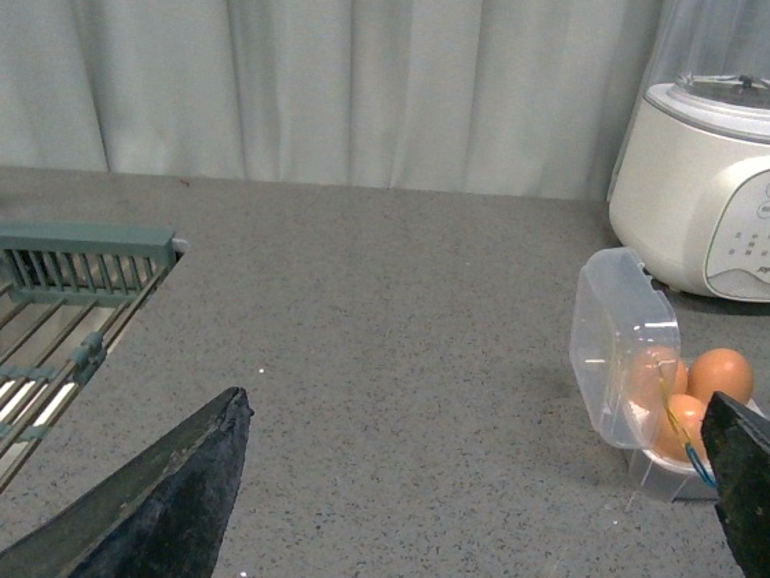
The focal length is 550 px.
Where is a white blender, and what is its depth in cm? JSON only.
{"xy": [737, 182], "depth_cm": 45.7}
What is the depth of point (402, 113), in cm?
69.5
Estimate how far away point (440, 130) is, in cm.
70.2
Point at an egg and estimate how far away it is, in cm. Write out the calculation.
Pixel: (725, 370)
Endpoints: (689, 377), (752, 377)
Size in the image = 752 - 689 = 63 px
Real size: about 4.2 cm
Distance = focal length * real size / size in the image = 550 * 4.2 / 63 = 36.7 cm
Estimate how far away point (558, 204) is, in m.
0.742
